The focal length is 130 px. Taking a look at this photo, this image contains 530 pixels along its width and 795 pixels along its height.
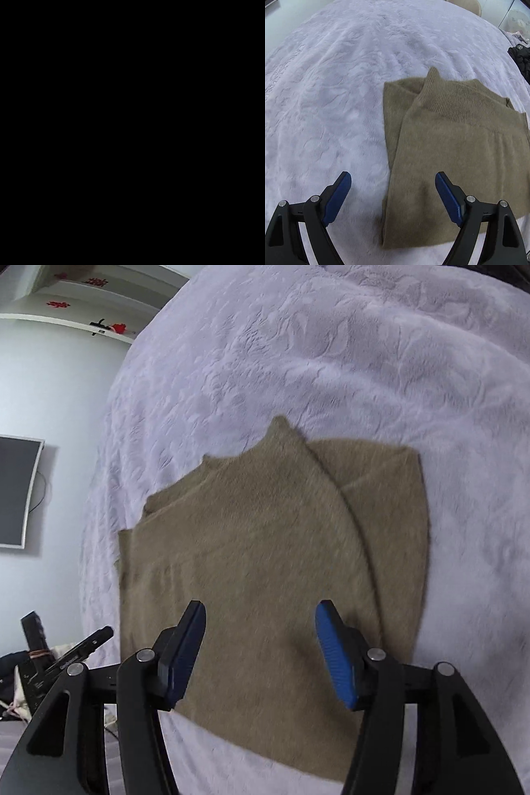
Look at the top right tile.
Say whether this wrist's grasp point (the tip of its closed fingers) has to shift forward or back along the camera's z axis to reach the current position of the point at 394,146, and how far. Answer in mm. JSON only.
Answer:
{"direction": "forward", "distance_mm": 44}

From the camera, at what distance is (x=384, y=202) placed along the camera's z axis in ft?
0.513

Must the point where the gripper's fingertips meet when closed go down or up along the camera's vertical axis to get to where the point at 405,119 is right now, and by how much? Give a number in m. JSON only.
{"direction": "up", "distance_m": 0.060}

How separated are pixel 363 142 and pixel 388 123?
0.045 metres

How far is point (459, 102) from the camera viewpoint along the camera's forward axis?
21.0cm

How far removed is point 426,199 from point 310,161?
189 mm

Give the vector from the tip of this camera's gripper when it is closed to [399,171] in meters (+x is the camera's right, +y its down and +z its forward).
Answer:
(0.009, 0.012, 0.037)

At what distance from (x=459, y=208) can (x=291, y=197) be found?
0.808ft

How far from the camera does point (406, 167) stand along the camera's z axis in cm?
16.8

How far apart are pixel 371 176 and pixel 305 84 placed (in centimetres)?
21.9

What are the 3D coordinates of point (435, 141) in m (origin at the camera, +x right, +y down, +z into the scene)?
(0.059, 0.014, 0.188)

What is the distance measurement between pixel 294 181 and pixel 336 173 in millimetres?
91

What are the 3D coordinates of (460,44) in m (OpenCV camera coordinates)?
(0.201, -0.280, 0.289)

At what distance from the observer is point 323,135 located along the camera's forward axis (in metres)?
0.173

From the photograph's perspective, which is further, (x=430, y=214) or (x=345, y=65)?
(x=345, y=65)

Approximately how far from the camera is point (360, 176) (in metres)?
0.165

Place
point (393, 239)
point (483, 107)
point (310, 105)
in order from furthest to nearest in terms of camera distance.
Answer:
point (483, 107) > point (310, 105) > point (393, 239)

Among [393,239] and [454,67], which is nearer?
[393,239]

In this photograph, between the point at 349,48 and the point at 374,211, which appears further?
the point at 349,48

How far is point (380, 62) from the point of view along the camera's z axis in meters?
0.214

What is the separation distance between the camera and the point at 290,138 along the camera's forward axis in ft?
0.549

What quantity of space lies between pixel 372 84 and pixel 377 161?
12.6cm

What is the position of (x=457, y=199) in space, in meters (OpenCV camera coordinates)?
(0.043, 0.047, 0.073)

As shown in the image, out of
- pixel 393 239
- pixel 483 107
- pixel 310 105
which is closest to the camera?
pixel 393 239

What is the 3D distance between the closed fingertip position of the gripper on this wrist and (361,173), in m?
0.060

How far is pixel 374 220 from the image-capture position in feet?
0.485

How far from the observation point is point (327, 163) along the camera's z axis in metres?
0.165
